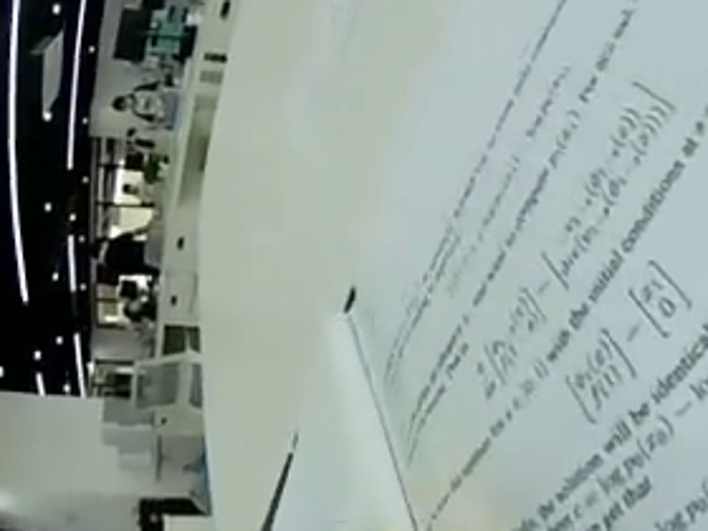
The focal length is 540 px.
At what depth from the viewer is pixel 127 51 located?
4984mm

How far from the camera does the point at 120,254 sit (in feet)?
14.695

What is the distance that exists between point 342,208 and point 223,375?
32.7cm

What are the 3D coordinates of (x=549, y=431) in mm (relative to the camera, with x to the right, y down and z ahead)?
(30, 25, 76)

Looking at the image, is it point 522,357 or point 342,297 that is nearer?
point 522,357

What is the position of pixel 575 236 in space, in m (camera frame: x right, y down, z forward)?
(0.034, -0.005, 0.076)

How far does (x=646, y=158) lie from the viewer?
0.209ft

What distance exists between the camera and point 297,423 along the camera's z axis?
24.2cm

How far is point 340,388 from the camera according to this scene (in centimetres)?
16.1

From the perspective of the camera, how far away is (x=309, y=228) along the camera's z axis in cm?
25.0

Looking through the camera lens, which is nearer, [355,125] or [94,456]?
[355,125]

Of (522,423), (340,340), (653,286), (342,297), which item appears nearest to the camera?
(653,286)

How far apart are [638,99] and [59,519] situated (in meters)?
5.037

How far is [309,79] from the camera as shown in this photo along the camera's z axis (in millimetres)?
283

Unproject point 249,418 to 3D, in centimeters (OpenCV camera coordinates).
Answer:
(-7.4, 10.7, 36.0)

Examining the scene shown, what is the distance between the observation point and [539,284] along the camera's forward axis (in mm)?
83

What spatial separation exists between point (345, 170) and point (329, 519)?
0.133 m

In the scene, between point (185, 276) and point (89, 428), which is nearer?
point (185, 276)

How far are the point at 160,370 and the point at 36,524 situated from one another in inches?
98.48

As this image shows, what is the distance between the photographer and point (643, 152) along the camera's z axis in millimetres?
64

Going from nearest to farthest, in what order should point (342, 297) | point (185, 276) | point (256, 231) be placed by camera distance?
point (342, 297)
point (256, 231)
point (185, 276)

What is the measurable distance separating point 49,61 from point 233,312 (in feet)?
20.948

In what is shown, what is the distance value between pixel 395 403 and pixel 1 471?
472.6 centimetres
